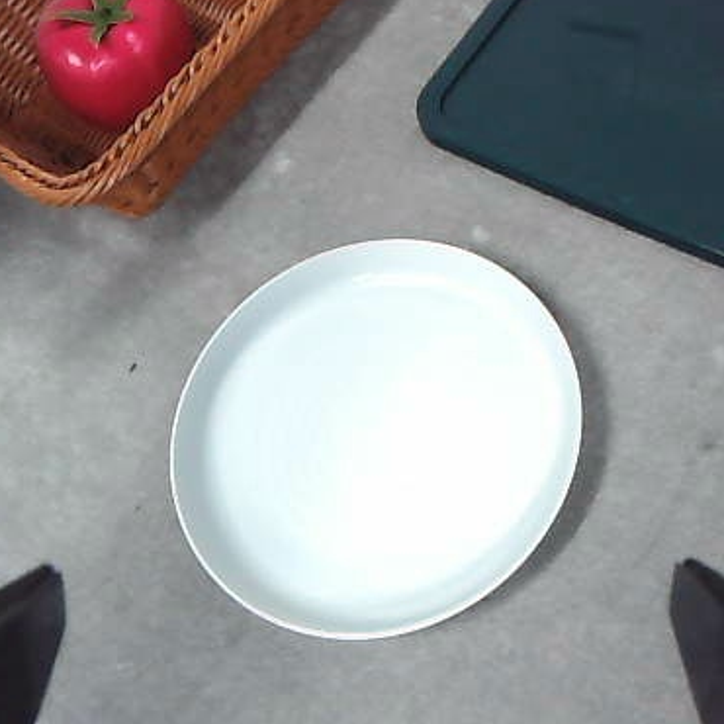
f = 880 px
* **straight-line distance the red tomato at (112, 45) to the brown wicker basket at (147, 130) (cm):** 6.0
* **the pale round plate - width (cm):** 18.6
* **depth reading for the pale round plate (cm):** 39.7
